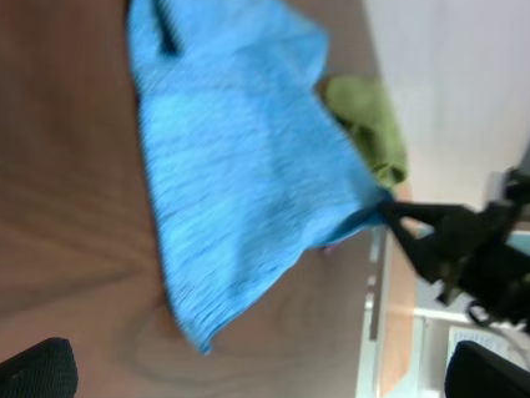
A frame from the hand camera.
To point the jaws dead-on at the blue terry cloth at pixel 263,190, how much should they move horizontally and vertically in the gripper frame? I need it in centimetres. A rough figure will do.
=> You'd move 1 centimetre to the right and 7 centimetres down.
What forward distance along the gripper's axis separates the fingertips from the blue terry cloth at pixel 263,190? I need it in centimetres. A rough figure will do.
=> 27 centimetres more.
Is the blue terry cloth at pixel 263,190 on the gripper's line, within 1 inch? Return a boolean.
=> false
